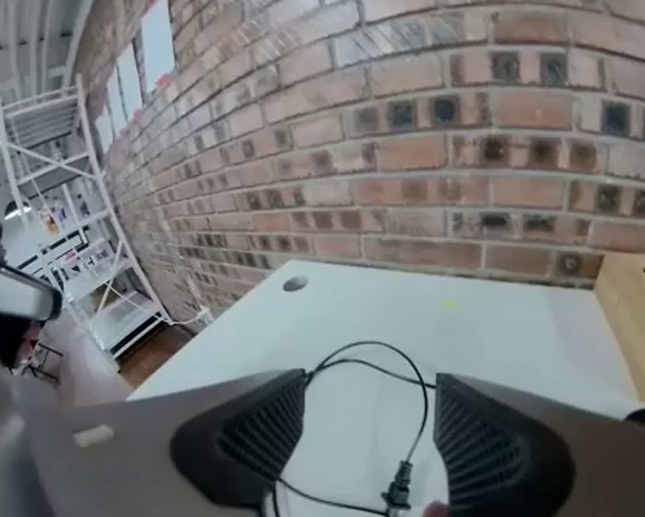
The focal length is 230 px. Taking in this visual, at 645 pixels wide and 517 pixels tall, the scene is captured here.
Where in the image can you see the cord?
(399, 486)

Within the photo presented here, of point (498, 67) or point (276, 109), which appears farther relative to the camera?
point (276, 109)

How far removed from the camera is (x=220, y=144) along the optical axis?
0.568 meters

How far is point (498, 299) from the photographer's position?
1.005 feet

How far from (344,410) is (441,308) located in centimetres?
21.3

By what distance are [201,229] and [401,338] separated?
77.9cm

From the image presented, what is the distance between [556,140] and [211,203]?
835 mm

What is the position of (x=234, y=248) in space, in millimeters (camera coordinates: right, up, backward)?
(-284, 32, -753)

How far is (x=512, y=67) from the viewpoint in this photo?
0.193m

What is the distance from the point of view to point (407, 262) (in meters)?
0.435

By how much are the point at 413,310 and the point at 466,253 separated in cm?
14.3

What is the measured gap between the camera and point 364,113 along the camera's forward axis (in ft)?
1.137

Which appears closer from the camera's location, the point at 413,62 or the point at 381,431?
the point at 381,431

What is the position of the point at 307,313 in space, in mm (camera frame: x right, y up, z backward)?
(-29, -96, -409)

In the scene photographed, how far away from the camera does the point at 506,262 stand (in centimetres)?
32.1

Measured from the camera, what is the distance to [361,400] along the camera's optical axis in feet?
0.793

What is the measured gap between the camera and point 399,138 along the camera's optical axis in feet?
1.100

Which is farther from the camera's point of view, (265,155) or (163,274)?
(163,274)

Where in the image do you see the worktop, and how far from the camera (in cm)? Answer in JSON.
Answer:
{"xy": [529, 324], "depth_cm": 24.4}
